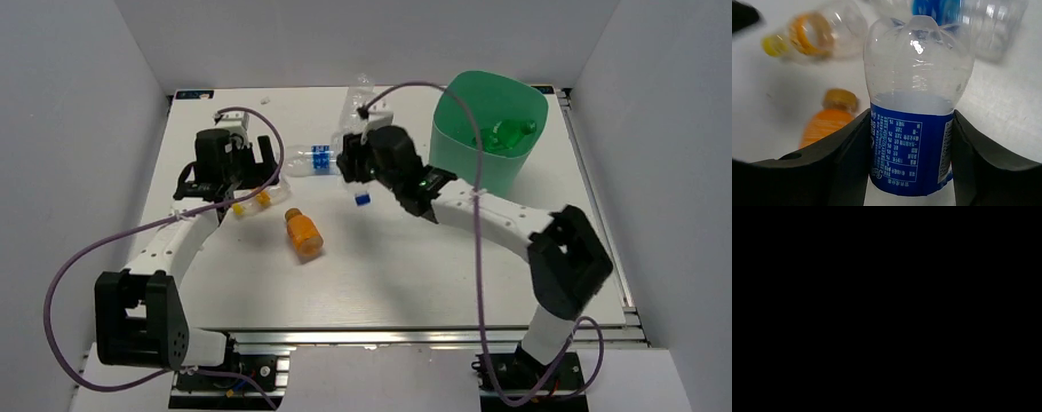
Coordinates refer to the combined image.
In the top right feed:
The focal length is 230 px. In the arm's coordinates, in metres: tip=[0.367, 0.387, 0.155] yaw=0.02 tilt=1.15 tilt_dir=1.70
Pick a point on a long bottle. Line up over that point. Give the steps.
Long bottle: pixel (940, 2)
Where the gripper would land: (912, 115)
Error right in the image ≈ 0.007 m
Error up in the image ≈ 0.136 m
Image right, in the arm's axes = (cos(yaw), sin(yaw)) = (cos(0.02), sin(0.02)) = (1.000, 0.020)
Image up, in the arm's axes = (-sin(yaw), cos(yaw)) = (-0.020, 1.000)
Move = error right × image right + error up × image up = 0.007 × (1.000, 0.020) + 0.136 × (-0.020, 1.000) = (0.004, 0.136) m
Target = tip + move = (0.367, 0.387) + (0.004, 0.136) = (0.371, 0.523) m
Distance to move = √(0.004² + 0.136²) = 0.136 m
Lined up before the move (within 0.02 m)? 0.136 ≥ 0.02, so no
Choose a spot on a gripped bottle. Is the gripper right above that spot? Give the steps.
Gripped bottle: pixel (911, 140)
Where the gripper would land: (912, 115)
Error right in the image ≈ 0.008 m
Error up in the image ≈ -0.016 m
Image right, in the arm's axes = (cos(yaw), sin(yaw)) = (cos(0.02), sin(0.02)) = (1.000, 0.020)
Image up, in the arm's axes = (-sin(yaw), cos(yaw)) = (-0.020, 1.000)
Move = error right × image right + error up × image up = 0.008 × (1.000, 0.020) + (-0.016) × (-0.020, 1.000) = (0.008, -0.016) m
Target = tip + move = (0.367, 0.387) + (0.008, -0.016) = (0.375, 0.371) m
Distance to move = √(0.008² + (-0.016)²) = 0.018 m
Lined up (within 0.02 m)? 0.018 < 0.02, so yes
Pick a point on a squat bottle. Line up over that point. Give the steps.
Squat bottle: pixel (830, 117)
Where the gripper would land: (912, 115)
Error right in the image ≈ -0.122 m
Error up in the image ≈ 0.012 m
Image right, in the arm's axes = (cos(yaw), sin(yaw)) = (cos(0.02), sin(0.02)) = (1.000, 0.020)
Image up, in the arm's axes = (-sin(yaw), cos(yaw)) = (-0.020, 1.000)
Move = error right × image right + error up × image up = -0.122 × (1.000, 0.020) + 0.012 × (-0.020, 1.000) = (-0.122, 0.010) m
Target = tip + move = (0.367, 0.387) + (-0.122, 0.010) = (0.245, 0.397) m
Distance to move = √((-0.122)² + 0.010²) = 0.122 m
Lined up before the move (within 0.02 m)? 0.122 ≥ 0.02, so no
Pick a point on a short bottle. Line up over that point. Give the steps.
Short bottle: pixel (815, 34)
Where the gripper would land: (912, 115)
Error right in the image ≈ -0.161 m
Error up in the image ≈ 0.123 m
Image right, in the arm's axes = (cos(yaw), sin(yaw)) = (cos(0.02), sin(0.02)) = (1.000, 0.020)
Image up, in the arm's axes = (-sin(yaw), cos(yaw)) = (-0.020, 1.000)
Move = error right × image right + error up × image up = -0.161 × (1.000, 0.020) + 0.123 × (-0.020, 1.000) = (-0.163, 0.120) m
Target = tip + move = (0.367, 0.387) + (-0.163, 0.120) = (0.204, 0.507) m
Distance to move = √((-0.163)² + 0.120²) = 0.202 m
Lined up before the move (within 0.02 m)? 0.202 ≥ 0.02, so no
